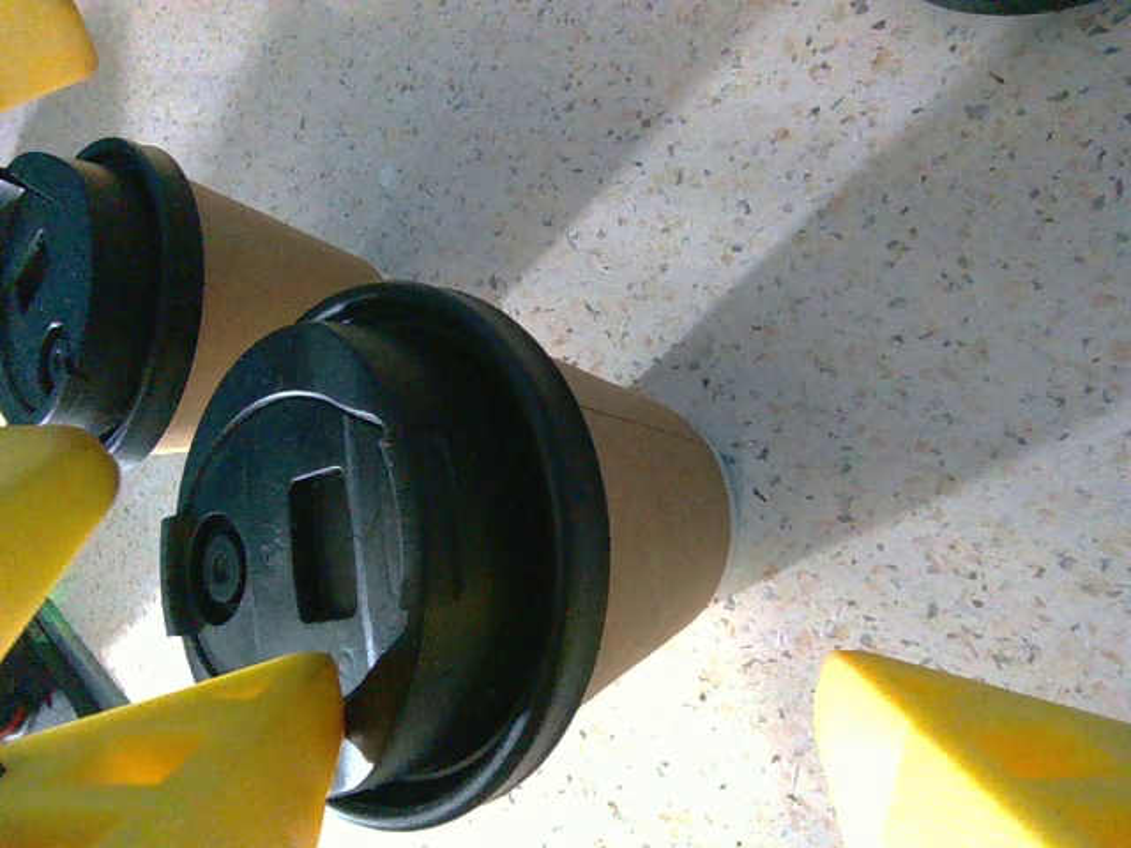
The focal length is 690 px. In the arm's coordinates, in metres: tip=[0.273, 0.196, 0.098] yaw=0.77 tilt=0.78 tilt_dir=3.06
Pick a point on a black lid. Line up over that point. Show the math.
Black lid: pixel (391, 511)
Spot straight below the gripper: (578, 688)
Offset right in the image ≈ -0.015 m
Offset up in the image ≈ 0.025 m
Image right, in the arm's axes = (cos(yaw), sin(yaw)) = (cos(0.77), sin(0.77)) = (0.718, 0.696)
Image up, in the arm's axes = (-sin(yaw), cos(yaw)) = (-0.696, 0.718)
Move = offset right * image right + offset up * image up = -0.015 * (0.718, 0.696) + 0.025 * (-0.696, 0.718) = (-0.028, 0.008) m
New position = tip + move = (0.273, 0.196) + (-0.028, 0.008) = (0.245, 0.204) m
Distance to move = sqrt((-0.028)^2 + 0.008^2) = 0.029 m
Lined up to begin with (within 0.02 m)? 0.029 >= 0.02, so no
